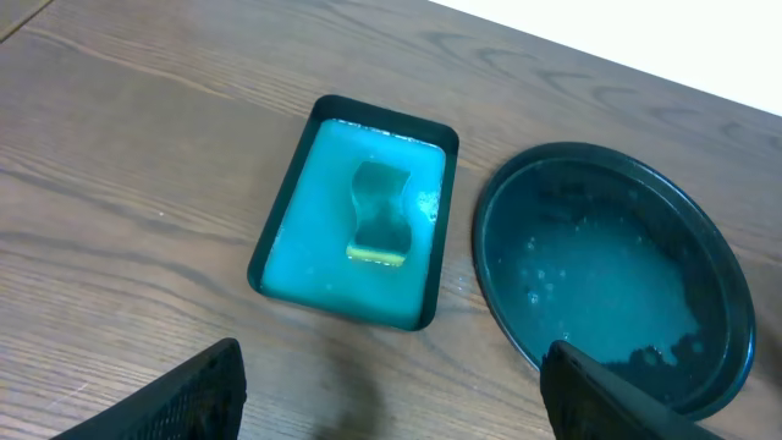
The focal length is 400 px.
### How far would the fingers have to move in a straight line to touch the sponge near (379, 245) (mm)?
approx. 329 mm

